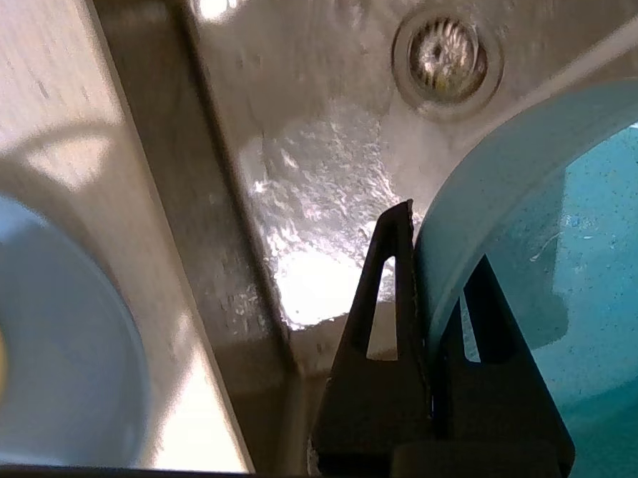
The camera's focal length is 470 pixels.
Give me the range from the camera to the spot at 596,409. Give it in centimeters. 13.2
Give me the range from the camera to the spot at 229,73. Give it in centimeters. 45.0
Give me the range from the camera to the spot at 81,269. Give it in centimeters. 22.7
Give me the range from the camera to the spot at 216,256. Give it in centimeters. 32.8
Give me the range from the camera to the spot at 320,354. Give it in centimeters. 47.5
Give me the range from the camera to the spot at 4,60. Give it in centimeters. 23.0
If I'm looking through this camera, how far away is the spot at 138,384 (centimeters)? 22.8
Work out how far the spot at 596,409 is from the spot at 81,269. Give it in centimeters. 21.8
